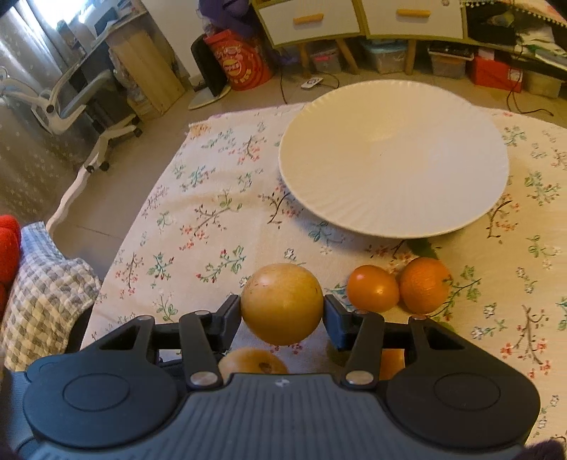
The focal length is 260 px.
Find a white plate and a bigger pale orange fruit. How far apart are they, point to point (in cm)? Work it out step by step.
White plate: pixel (394, 159), depth ≈ 23.0 cm
Bigger pale orange fruit: pixel (282, 296), depth ≈ 12.1 cm
Gap in the image plane ≈ 15.1 cm
Depth gap = 23.0 − 12.1 = 10.9 cm
Distance = √(gap in the image plane² + depth gap²) = √(15.1² + 10.9²) = 18.6 cm
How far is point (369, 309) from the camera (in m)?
0.167
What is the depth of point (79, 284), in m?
0.329
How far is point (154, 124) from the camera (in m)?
1.412
